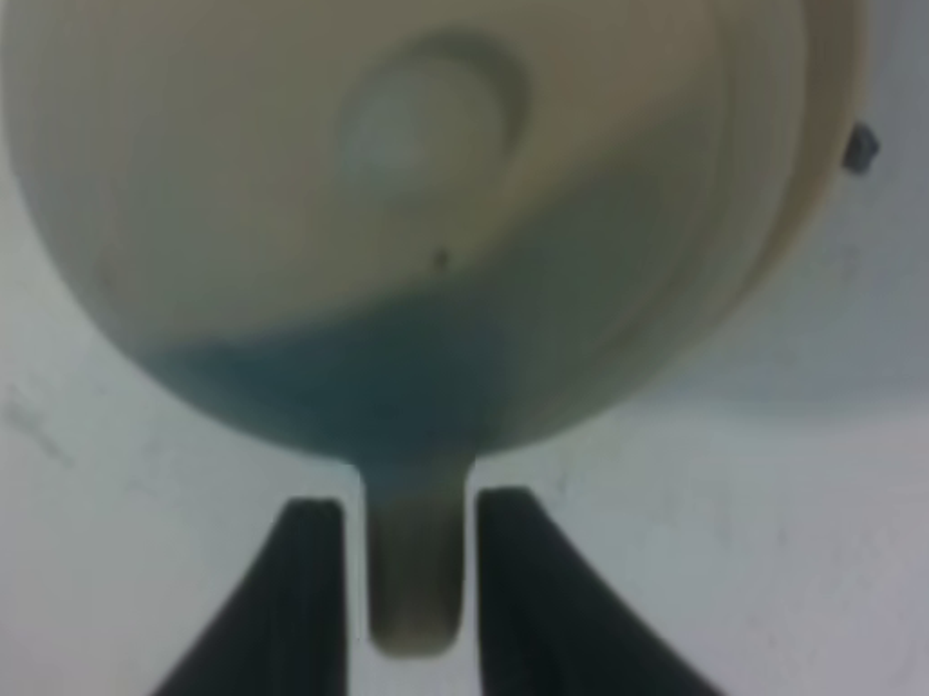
jaws-to-handle at pixel (418, 631) translation: right: 0.4 cm, down: 1.9 cm, forward: 0.7 cm
